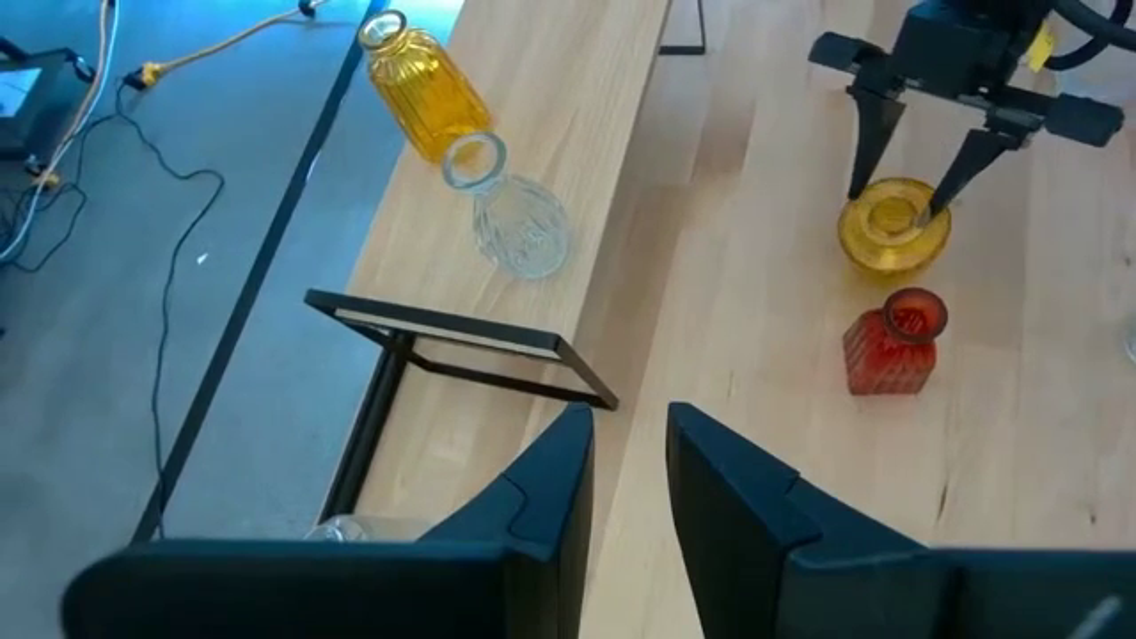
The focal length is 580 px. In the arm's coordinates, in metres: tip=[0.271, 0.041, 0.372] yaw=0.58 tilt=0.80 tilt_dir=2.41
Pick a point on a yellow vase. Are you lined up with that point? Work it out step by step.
Yellow vase: pixel (890, 247)
Where the gripper would land if lowered straight down: (716, 540)
Offset right in the picture ≈ 0.149 m
Offset up in the picture ≈ 0.195 m
Picture right, in the arm's axes = (cos(yaw), sin(yaw)) = (cos(0.58), sin(0.58)) = (0.836, 0.548)
Picture up, in the arm's axes = (-sin(yaw), cos(yaw)) = (-0.548, 0.836)
Move = offset right × picture right + offset up × picture up = 0.149 × (0.836, 0.548) + 0.195 × (-0.548, 0.836) = (0.018, 0.245) m
Target = tip + move = (0.271, 0.041) + (0.018, 0.245) = (0.289, 0.286) m
Distance to move = √(0.018² + 0.245²) = 0.246 m
Lined up (within 0.02 m)? 0.246 ≥ 0.02, so no
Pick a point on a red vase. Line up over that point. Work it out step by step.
Red vase: pixel (890, 338)
Where the gripper would land if lowered straight down: (716, 540)
Offset right in the picture ≈ 0.129 m
Offset up in the picture ≈ 0.117 m
Picture right, in the arm's axes = (cos(yaw), sin(yaw)) = (cos(0.58), sin(0.58)) = (0.836, 0.548)
Picture up, in the arm's axes = (-sin(yaw), cos(yaw)) = (-0.548, 0.836)
Move = offset right × picture right + offset up × picture up = 0.129 × (0.836, 0.548) + 0.117 × (-0.548, 0.836) = (0.044, 0.169) m
Target = tip + move = (0.271, 0.041) + (0.044, 0.169) = (0.315, 0.210) m
Distance to move = √(0.044² + 0.169²) = 0.175 m
Lined up already (within 0.02 m)? 0.175 ≥ 0.02, so no
